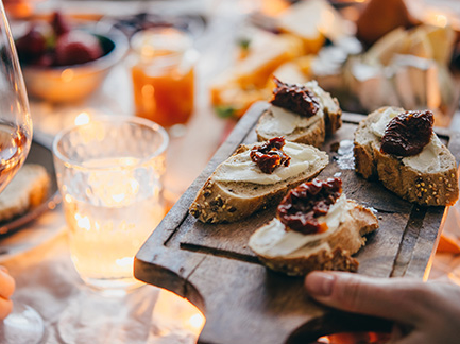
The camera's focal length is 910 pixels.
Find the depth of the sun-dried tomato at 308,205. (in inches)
about 18.9 in

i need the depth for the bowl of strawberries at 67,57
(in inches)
about 32.0 in

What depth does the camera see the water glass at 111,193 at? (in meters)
about 0.587 m

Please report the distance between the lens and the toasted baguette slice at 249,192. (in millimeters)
about 505 mm

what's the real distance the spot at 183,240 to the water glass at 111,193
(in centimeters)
about 11.1 cm

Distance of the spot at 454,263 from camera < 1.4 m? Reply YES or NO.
YES

